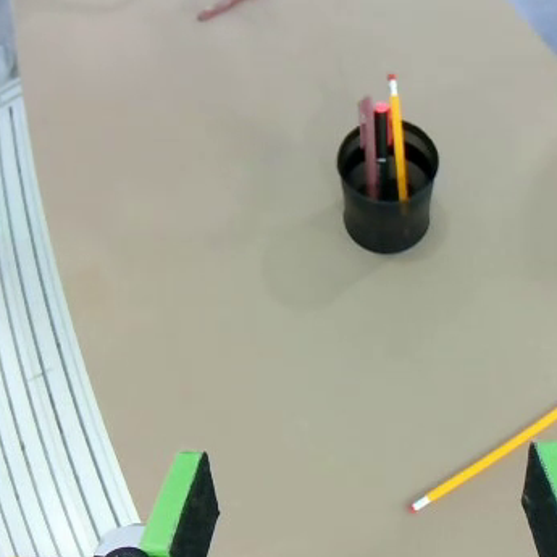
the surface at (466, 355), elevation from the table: 0.0 centimetres
